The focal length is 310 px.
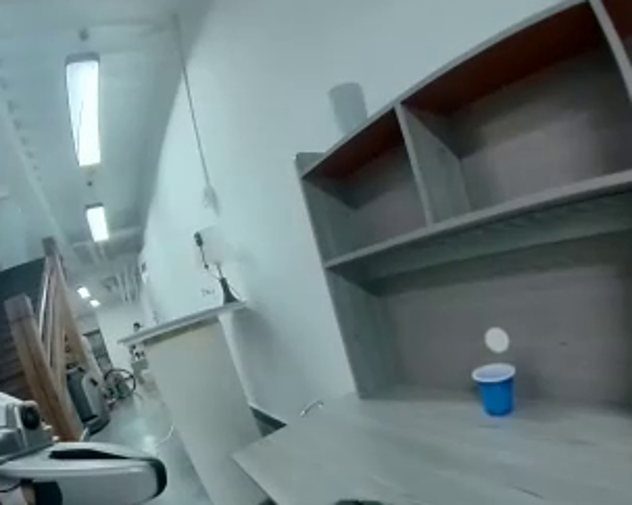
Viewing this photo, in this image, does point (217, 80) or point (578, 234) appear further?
point (217, 80)

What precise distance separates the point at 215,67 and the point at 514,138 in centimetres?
142.2

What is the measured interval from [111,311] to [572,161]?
486.8 cm

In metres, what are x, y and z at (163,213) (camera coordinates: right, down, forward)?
(-1.382, -0.391, 2.878)

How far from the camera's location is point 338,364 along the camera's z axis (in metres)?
0.980

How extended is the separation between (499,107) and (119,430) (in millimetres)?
3516

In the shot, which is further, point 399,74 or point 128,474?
point 399,74

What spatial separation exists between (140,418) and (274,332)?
243.5 centimetres

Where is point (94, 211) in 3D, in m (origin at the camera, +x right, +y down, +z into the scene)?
(-2.487, -0.568, 3.378)

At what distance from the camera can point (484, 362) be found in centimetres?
54.7

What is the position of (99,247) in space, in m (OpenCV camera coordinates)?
(-2.941, -0.203, 4.044)

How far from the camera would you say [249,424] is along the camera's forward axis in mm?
1071

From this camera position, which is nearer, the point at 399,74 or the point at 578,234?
the point at 578,234

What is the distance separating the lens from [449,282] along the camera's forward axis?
0.605 m

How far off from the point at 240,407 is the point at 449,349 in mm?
818

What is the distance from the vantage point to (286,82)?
3.273ft

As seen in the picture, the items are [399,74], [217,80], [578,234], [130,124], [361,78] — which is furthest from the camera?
[130,124]

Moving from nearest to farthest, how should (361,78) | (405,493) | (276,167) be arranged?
1. (405,493)
2. (361,78)
3. (276,167)

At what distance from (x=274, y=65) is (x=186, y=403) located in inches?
45.69

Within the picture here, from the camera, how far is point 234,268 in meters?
1.600

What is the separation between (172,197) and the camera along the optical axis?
2445mm

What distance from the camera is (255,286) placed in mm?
1430

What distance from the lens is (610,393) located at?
1.121ft
